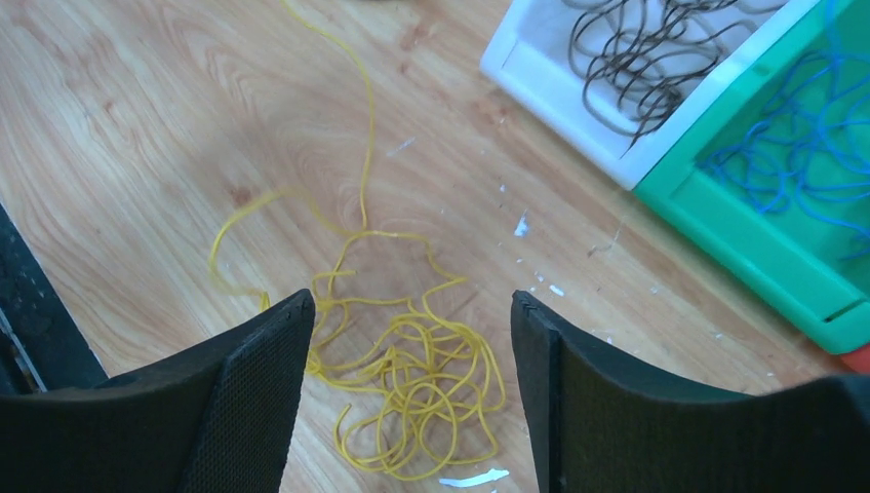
### gripper goes 100 mm forward, fingertips past the green bin seen at 760,225? (yes/no)
yes

### To bring the green bin seen at 760,225 to the white bin seen at 543,86, is the motion to the right or to the left in the image?
left

### Does 66 mm of forward motion overshoot the white bin seen at 543,86, in terms of where the gripper's fingertips end up? (yes/no)
no

